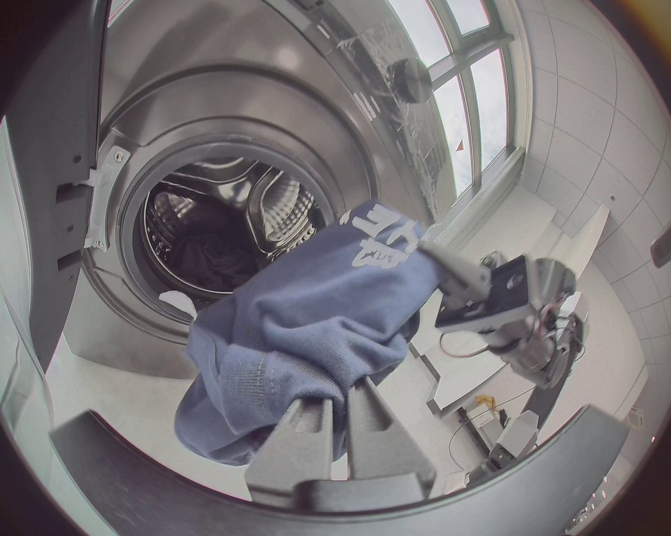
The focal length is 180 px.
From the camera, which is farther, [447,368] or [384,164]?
[447,368]

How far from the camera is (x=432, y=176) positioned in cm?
26.4

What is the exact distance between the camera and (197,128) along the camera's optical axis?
116 millimetres

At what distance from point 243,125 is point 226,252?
1.067ft

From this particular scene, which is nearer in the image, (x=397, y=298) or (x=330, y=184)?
(x=397, y=298)

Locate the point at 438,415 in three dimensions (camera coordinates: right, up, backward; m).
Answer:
(0.963, -1.393, -1.258)

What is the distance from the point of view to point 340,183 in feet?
0.745

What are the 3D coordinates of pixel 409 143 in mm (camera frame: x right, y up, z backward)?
(99, 167, -204)

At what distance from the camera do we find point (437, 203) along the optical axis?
0.313 m

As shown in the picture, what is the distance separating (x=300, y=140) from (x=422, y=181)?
0.660 feet

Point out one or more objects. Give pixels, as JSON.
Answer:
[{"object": "blue shirt", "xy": [314, 329]}]

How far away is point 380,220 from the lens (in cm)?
15.0

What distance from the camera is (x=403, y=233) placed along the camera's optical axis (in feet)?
0.456

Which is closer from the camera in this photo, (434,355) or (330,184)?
(330,184)

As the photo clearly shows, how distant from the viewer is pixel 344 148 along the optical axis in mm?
192

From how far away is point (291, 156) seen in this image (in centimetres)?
17.5

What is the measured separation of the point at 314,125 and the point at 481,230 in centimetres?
261.8

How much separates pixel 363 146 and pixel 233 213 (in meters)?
0.396
